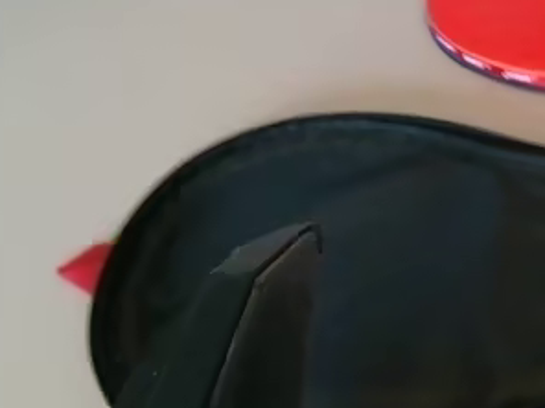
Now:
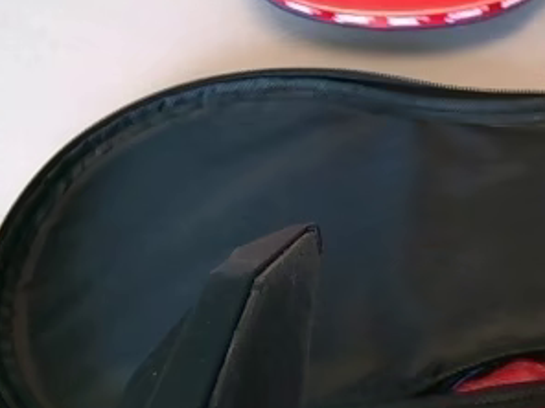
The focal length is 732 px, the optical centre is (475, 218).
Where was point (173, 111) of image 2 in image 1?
[277, 142]
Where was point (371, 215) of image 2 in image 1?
[456, 256]
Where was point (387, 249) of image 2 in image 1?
[470, 288]
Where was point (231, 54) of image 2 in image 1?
[328, 94]
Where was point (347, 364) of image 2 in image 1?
[430, 393]
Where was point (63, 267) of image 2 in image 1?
[169, 278]
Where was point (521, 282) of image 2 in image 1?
out of view
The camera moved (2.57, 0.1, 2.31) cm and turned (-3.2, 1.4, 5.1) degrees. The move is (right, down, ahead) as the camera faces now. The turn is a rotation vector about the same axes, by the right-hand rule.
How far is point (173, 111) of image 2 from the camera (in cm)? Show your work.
Match in image 1: (277, 142)
Lens distortion: small
Without the rotation = (277, 142) rotated by (3.2, -1.4, -5.1) degrees = (248, 119)
Disparity in x = 248 - 173 = 75 px
Pixels from centre = 248 - 475 = -227 px
Depth = (focal length * move right - pixels from centre * move ahead) / disparity = (732 * 2.57 - (-227) * 2.31) / 75 = (1881.24 - (-524.37)) / 75 = 2405.61 / 75 = 32.1 cm
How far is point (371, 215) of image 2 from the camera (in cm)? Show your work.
Match in image 1: (456, 256)
Lens distortion: small
Without the rotation = (456, 256) rotated by (3.2, -1.4, -5.1) degrees = (440, 217)
Disparity in x = 440 - 371 = 69 px
Pixels from centre = 440 - 475 = -35 px
Depth = (focal length * move right - pixels from centre * move ahead) / disparity = (732 * 2.57 - (-35) * 2.31) / 69 = (1881.24 - (-80.85)) / 69 = 1962.09 / 69 = 28.4 cm
